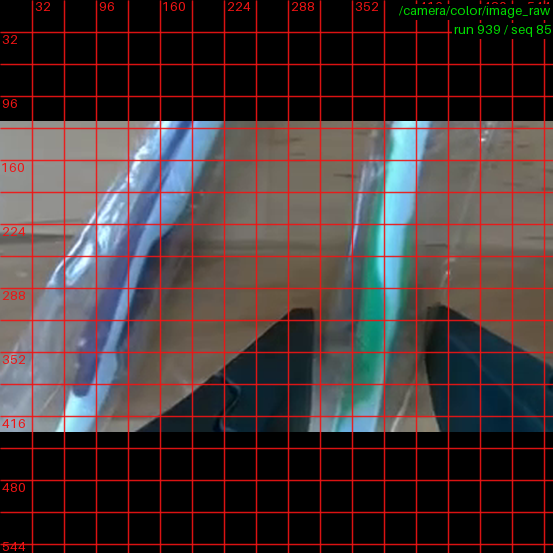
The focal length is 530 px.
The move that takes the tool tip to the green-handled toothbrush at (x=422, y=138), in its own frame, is 0.7 centimeters to the right, 3.9 centimeters up and 0.1 centimeters back.
